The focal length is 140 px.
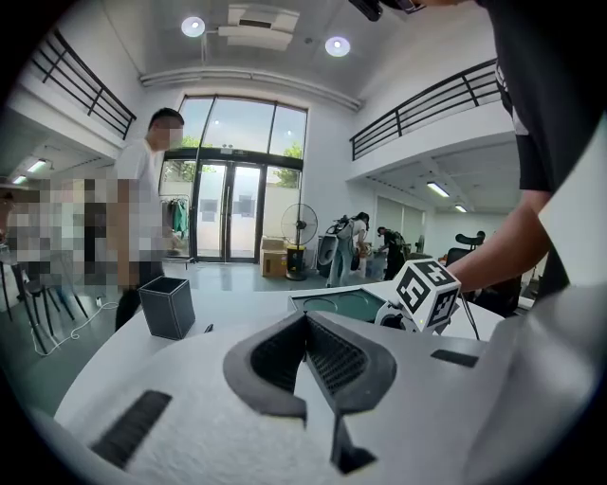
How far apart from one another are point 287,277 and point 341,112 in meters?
4.923

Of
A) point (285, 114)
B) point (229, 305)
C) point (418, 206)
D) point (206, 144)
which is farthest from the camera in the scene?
point (418, 206)

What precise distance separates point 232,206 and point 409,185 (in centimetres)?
487.2

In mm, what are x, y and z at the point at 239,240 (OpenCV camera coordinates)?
(-1547, -37, 3303)

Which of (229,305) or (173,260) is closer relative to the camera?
(229,305)

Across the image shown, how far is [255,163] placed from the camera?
309.6 cm

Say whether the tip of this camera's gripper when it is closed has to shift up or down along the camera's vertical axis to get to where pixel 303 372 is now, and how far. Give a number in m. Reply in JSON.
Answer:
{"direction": "down", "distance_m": 0.203}

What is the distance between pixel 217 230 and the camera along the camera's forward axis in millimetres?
3078

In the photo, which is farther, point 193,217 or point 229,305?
point 193,217

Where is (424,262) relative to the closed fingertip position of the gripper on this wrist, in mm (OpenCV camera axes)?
(195, -18, 87)

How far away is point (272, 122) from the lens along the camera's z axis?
3104mm

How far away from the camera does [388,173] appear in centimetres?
315.0

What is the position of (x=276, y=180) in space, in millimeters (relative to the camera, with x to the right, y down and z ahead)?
(-672, -1539, 3396)

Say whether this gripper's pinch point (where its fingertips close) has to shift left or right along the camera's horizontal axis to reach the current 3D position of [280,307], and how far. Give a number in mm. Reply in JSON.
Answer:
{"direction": "left", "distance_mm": 83}

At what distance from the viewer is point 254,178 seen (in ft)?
10.531

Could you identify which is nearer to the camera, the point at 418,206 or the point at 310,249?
the point at 310,249

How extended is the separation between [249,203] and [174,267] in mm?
2242

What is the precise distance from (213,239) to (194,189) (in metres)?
1.239

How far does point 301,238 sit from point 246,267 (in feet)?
4.745

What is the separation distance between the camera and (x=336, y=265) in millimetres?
2391

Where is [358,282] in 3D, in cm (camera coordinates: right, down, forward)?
(115.7, 87.3, 286.2)

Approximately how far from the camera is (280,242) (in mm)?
3140

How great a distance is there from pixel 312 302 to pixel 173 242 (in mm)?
3935

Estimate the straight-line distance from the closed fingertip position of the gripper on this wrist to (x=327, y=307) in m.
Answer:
0.259

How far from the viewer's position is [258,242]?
3437 mm

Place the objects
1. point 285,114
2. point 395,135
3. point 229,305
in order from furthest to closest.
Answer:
1. point 285,114
2. point 395,135
3. point 229,305

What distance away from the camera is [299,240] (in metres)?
3.060
